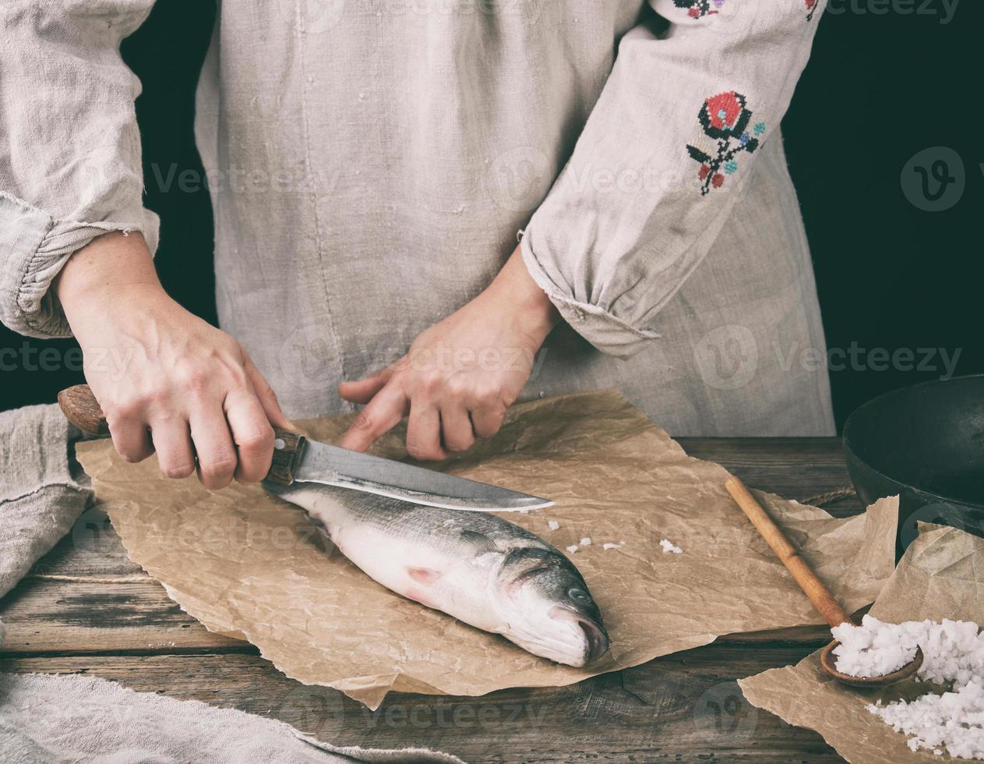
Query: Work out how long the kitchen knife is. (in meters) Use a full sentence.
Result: Lengthwise, the kitchen knife comes in at around 0.329 metres.
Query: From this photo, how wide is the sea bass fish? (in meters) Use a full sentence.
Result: The span of the sea bass fish from edge to edge is 0.064 metres.
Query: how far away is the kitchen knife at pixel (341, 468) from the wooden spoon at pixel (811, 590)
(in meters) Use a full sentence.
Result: The kitchen knife at pixel (341, 468) lies at a distance from the wooden spoon at pixel (811, 590) of about 0.309 metres.
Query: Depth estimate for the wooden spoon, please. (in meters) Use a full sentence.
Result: Along the camera's viewing axis, the wooden spoon is 0.899 metres out.
